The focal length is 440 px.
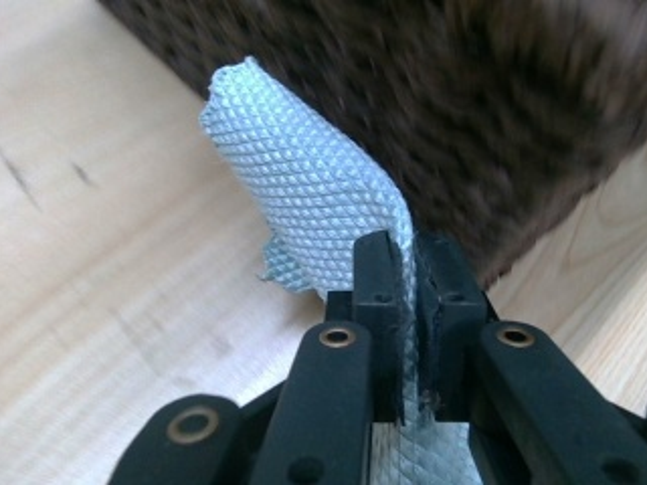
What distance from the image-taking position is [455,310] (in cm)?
7.5

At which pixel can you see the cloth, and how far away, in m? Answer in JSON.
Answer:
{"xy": [302, 182], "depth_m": 0.115}

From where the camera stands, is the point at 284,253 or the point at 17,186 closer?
the point at 284,253

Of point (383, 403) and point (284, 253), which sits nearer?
point (383, 403)

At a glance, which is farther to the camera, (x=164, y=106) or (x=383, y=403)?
(x=164, y=106)

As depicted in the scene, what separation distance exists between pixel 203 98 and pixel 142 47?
0.050m

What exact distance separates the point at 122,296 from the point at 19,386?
0.042 metres

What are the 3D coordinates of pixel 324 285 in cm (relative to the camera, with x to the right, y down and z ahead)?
(0.1, 1.3, 12.9)

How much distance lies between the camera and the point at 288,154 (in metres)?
0.114

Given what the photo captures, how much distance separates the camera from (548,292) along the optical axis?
0.531 feet

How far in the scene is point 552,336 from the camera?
154mm

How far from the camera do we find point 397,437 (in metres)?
0.084

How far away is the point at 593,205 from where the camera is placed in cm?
17.9

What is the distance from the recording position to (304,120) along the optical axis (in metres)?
0.117

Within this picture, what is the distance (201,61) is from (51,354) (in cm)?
12.9

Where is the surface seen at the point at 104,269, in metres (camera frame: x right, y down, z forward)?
(-0.083, 0.010, 0.172)

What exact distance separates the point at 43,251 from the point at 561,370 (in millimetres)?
184

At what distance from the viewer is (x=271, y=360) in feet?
0.506

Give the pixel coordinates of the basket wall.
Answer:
(492, 100)
